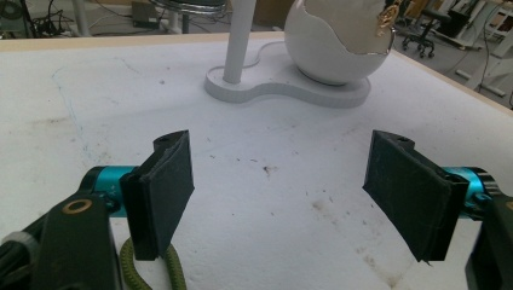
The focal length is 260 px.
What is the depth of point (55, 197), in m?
0.164
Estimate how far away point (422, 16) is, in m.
3.570
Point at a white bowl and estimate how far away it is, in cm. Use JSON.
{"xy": [336, 48], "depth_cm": 28.7}
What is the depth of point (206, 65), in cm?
34.0
